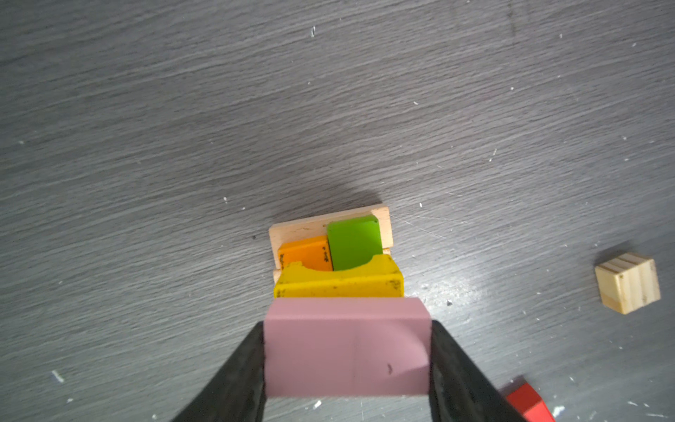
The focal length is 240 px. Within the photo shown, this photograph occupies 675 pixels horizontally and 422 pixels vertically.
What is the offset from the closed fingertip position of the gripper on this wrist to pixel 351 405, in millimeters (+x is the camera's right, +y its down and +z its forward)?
(5, 89, 80)

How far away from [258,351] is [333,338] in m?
0.03

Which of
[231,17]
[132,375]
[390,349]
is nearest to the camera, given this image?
[390,349]

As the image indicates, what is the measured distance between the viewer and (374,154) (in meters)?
0.15

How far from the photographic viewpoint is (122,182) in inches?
5.78

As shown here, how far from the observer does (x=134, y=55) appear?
0.14 m

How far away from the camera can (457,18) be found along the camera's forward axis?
0.490 ft

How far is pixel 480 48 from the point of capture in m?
0.15

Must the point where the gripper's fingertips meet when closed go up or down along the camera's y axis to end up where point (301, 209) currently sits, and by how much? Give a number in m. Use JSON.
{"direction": "up", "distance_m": 0.047}

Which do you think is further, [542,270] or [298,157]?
[542,270]

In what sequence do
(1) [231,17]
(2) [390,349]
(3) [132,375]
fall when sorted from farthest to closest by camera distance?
1. (3) [132,375]
2. (1) [231,17]
3. (2) [390,349]

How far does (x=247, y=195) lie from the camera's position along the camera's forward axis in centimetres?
15.3

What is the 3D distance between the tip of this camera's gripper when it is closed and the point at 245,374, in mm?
37

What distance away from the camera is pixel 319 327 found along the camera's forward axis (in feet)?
0.27

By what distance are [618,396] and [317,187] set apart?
28.5 cm

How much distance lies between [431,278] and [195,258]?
16.1 centimetres

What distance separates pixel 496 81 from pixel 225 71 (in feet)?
0.57

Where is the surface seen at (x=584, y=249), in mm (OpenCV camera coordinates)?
(176, 32, 173)

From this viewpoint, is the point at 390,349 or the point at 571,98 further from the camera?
the point at 571,98

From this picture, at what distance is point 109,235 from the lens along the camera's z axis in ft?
0.49

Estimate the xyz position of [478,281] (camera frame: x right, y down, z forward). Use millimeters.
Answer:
(96, 53, 170)

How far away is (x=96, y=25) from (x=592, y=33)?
1.016 feet

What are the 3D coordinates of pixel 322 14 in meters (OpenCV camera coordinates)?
(-0.014, -0.107, 0.144)

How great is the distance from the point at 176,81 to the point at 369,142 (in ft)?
0.40

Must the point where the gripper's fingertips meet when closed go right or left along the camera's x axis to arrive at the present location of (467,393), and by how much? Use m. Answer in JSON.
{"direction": "right", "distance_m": 0.034}

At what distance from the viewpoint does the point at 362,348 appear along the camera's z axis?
0.08 metres

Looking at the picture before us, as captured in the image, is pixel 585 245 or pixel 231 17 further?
pixel 585 245
